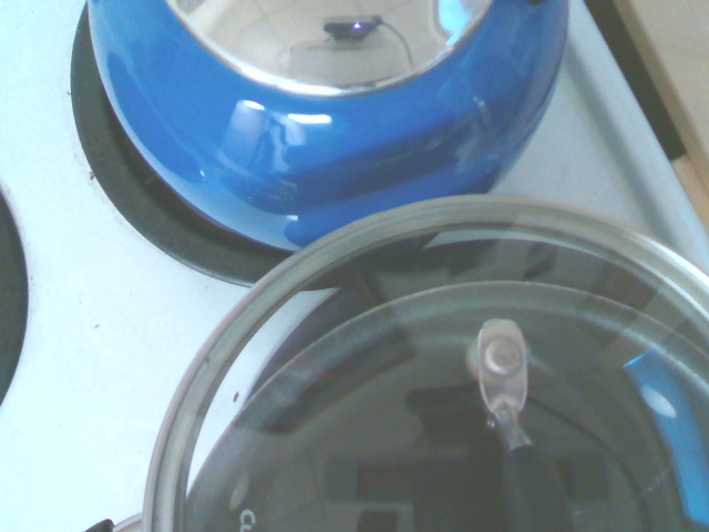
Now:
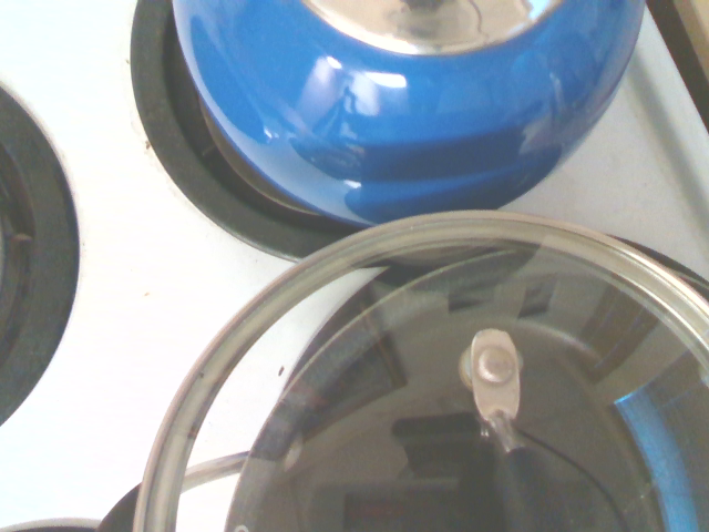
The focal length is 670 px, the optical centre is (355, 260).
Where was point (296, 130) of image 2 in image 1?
[226, 168]
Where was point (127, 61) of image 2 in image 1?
[68, 93]
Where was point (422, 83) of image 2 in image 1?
[346, 121]
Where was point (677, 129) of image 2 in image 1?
[624, 134]
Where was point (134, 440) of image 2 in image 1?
[93, 474]
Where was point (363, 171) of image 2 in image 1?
[299, 203]
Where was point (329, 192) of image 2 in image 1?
[269, 226]
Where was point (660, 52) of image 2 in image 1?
[605, 58]
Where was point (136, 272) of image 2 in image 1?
[87, 305]
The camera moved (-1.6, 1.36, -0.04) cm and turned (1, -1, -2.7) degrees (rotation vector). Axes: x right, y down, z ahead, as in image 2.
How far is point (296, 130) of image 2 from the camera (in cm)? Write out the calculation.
In image 1: (226, 168)
Lens distortion: small
Corrected for the turn = (226, 168) rotated by (-1, 1, 2.7) degrees = (243, 174)
Shift in x = 243 - 296 = -53 px
Pixels from centre = 243 - 355 = -112 px
Depth = (focal length * move right - pixels from centre * move ahead) / shift = (670 * (-1.6) - (-112) * (-0.04)) / (-53) = (-1072 - 4.48) / (-53) = -1076.48 / (-53) = 20.3 cm
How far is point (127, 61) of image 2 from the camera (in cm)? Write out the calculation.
In image 1: (68, 93)
Lens distortion: small
Corrected for the turn = (68, 93) rotated by (-1, 1, 2.7) degrees = (91, 94)
Shift in x = 91 - 127 = -36 px
Pixels from centre = 91 - 355 = -264 px
Depth = (focal length * move right - pixels from centre * move ahead) / shift = (670 * (-1.6) - (-264) * (-0.04)) / (-36) = (-1072 - 10.56) / (-36) = -1082.56 / (-36) = 30.1 cm
